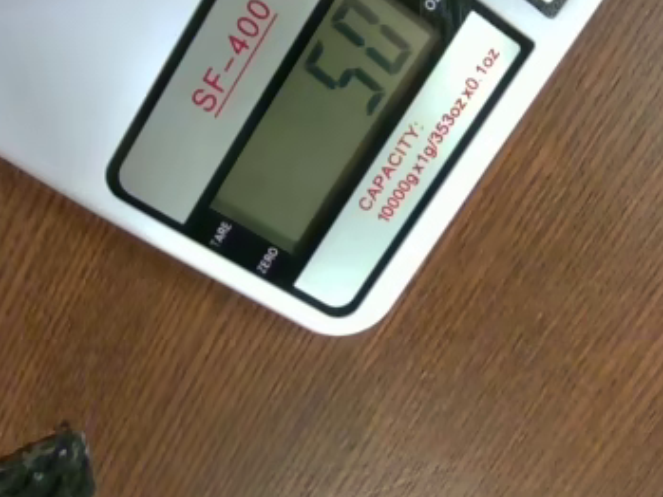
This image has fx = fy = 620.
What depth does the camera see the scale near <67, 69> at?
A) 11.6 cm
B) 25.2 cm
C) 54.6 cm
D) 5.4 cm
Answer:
A) 11.6 cm
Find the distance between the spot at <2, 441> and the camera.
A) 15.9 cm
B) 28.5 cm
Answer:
A) 15.9 cm
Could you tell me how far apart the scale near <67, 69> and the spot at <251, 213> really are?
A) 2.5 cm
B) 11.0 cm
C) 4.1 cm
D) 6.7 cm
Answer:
C) 4.1 cm
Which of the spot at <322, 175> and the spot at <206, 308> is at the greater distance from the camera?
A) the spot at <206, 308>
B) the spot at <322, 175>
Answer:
A) the spot at <206, 308>
